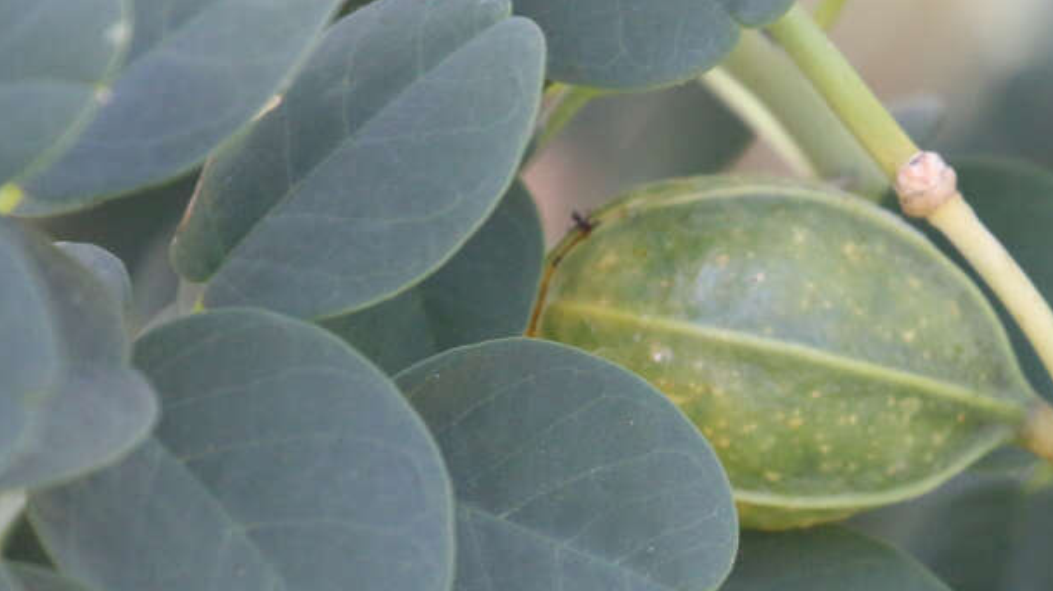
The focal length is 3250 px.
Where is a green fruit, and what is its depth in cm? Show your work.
Pixel: (794, 337)
Edge pixels: (566, 244), (1010, 436)
Size in pixels = √((1010 − 566)² + (436 − 244)²) = 484 px
Actual size ≈ 4.3 cm
Depth = focal length × actual size ÷ size in pixels = 3250 × 4.3 ÷ 484 = 28.9 cm
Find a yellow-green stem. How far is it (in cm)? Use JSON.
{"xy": [960, 235], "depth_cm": 29.1}
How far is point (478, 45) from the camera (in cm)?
26.0
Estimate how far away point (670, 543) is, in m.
0.26
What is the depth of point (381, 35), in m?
0.26
